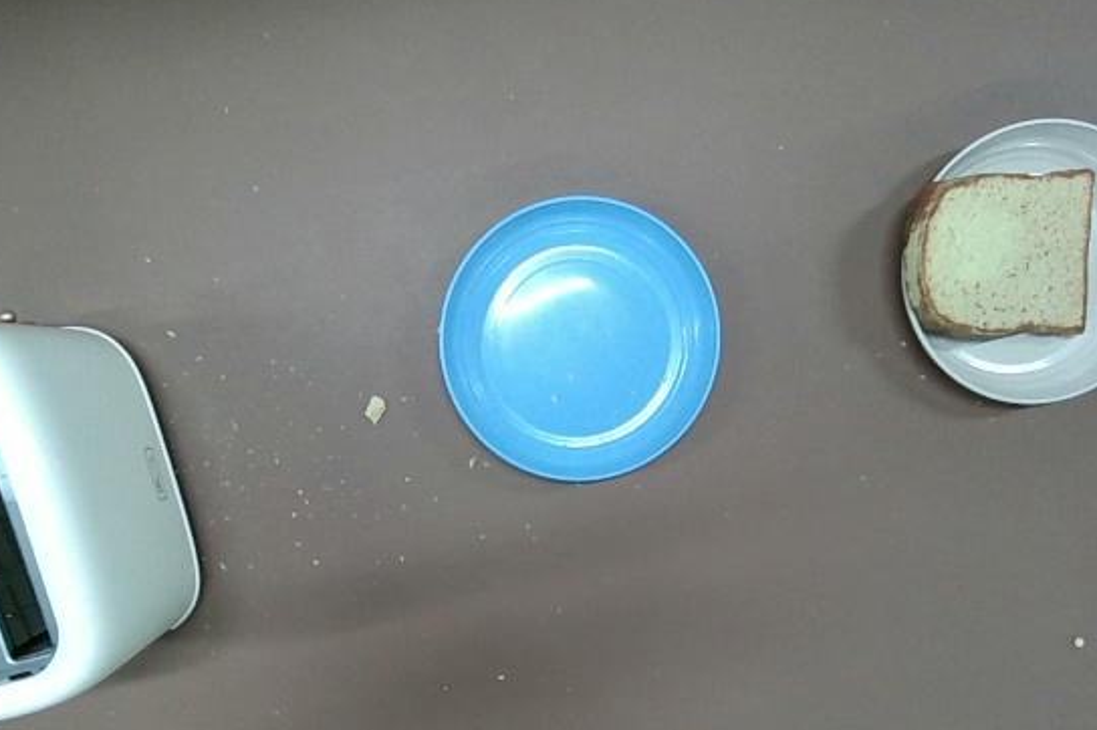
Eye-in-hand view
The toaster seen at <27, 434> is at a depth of 417 millimeters.
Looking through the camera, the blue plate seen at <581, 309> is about 563 millimeters away.
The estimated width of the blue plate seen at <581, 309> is 198 millimeters.
